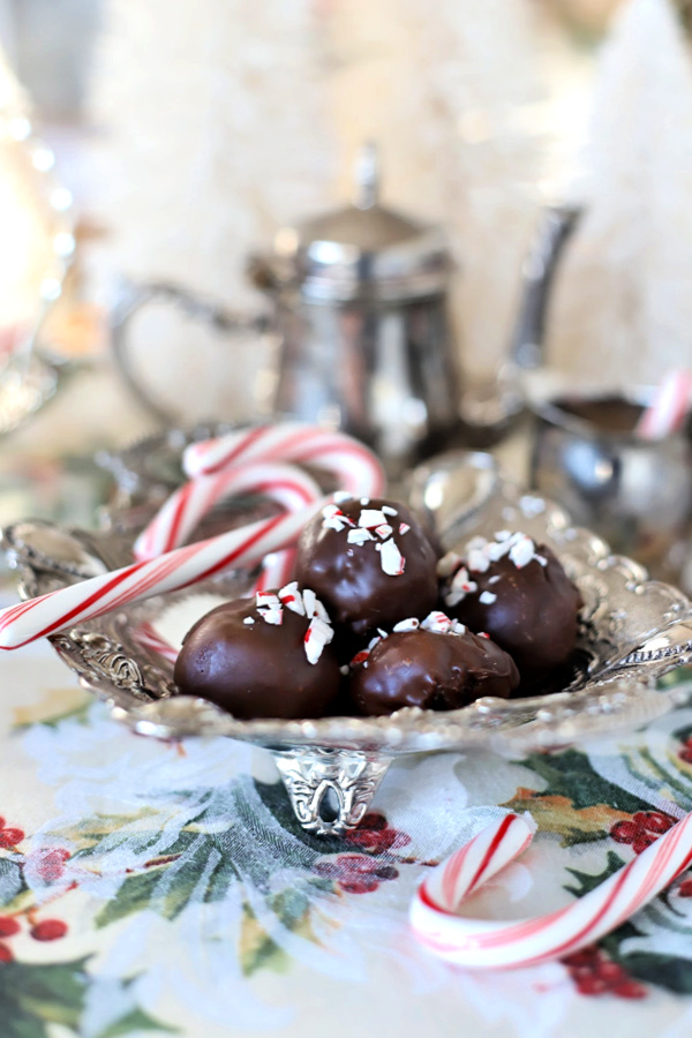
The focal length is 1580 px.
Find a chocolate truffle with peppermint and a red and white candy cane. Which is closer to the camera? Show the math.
Chocolate truffle with peppermint: pixel (430, 668), depth ≈ 31.8 cm
Red and white candy cane: pixel (295, 450), depth ≈ 42.2 cm
Compare the depths: 31.8 < 42.2
Closer: chocolate truffle with peppermint
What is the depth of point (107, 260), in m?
0.548
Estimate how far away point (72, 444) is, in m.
0.535
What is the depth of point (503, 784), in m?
0.360
